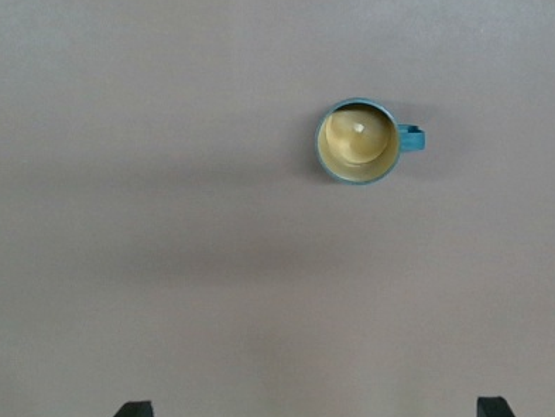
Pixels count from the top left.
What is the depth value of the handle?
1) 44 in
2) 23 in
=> 2) 23 in
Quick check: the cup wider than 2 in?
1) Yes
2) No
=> 1) Yes
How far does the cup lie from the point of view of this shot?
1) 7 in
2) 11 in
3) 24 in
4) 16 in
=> 3) 24 in
